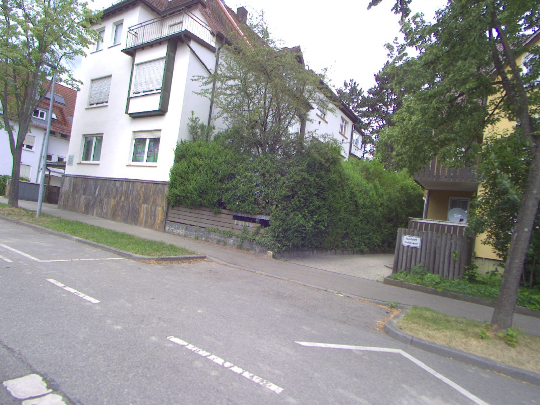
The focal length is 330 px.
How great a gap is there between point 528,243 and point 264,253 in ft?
24.6

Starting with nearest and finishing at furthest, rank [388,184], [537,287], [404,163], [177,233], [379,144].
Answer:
[404,163], [379,144], [537,287], [177,233], [388,184]

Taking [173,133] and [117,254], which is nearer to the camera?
[117,254]

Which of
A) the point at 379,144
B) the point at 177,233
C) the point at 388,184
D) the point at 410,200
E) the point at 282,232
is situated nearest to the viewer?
the point at 379,144

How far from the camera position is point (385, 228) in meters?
21.9

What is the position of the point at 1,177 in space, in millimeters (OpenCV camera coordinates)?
(-23526, -2124, 29008)

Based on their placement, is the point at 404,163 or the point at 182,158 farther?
the point at 182,158

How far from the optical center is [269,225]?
11820 millimetres

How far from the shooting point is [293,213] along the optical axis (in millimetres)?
11566

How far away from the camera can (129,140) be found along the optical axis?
1629 centimetres

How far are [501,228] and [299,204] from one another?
5852mm

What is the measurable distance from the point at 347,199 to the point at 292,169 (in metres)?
4.65

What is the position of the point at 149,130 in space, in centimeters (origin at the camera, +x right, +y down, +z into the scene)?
(-562, -322, 1555)

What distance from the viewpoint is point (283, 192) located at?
11.0m

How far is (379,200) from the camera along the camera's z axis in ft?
66.1

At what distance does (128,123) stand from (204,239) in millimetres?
7764

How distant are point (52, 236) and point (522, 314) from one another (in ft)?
41.6

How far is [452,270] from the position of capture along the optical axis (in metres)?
8.98

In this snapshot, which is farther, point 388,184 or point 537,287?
point 388,184

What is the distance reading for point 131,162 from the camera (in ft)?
53.3

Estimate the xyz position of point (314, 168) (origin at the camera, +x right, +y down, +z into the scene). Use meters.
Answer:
(1.71, -1.25, 12.95)

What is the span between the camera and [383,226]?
21.3 m

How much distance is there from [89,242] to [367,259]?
11476 mm
